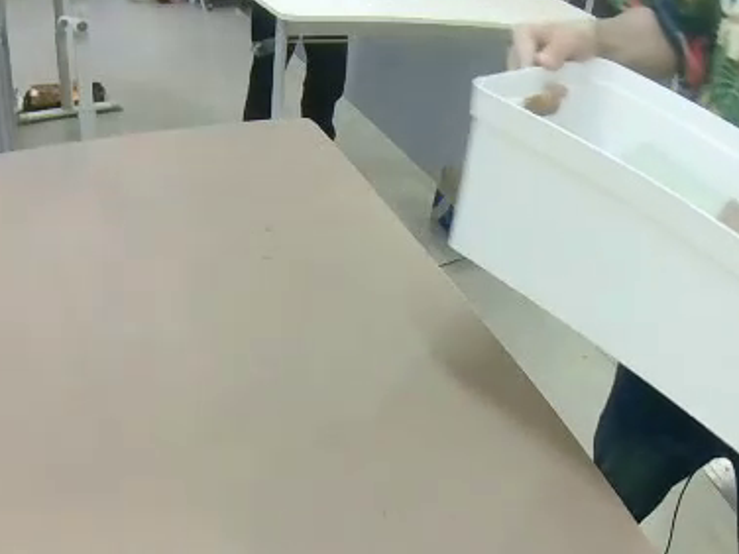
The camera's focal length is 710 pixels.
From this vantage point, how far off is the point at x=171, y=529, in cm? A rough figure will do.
49 cm

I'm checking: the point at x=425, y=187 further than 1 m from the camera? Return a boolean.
true

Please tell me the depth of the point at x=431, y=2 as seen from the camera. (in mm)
2000 mm

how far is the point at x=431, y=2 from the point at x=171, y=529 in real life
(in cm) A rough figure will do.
185 cm

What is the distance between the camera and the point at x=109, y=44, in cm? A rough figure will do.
398 cm

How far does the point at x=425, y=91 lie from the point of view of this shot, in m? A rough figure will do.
3.68 m

